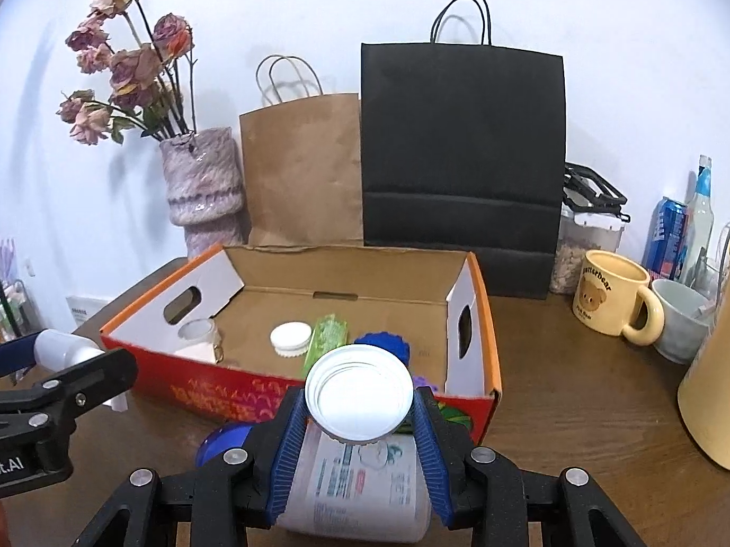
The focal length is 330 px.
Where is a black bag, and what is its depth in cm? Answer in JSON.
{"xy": [465, 135], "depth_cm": 32.4}
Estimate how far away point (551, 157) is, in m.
0.304
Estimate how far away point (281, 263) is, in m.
0.408
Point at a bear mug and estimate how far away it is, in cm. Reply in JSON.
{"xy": [612, 292], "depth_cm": 28.6}
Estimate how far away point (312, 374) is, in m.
0.121
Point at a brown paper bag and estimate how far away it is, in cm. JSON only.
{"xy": [303, 144], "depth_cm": 41.6}
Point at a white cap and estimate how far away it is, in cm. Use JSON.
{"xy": [359, 390], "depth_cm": 11.8}
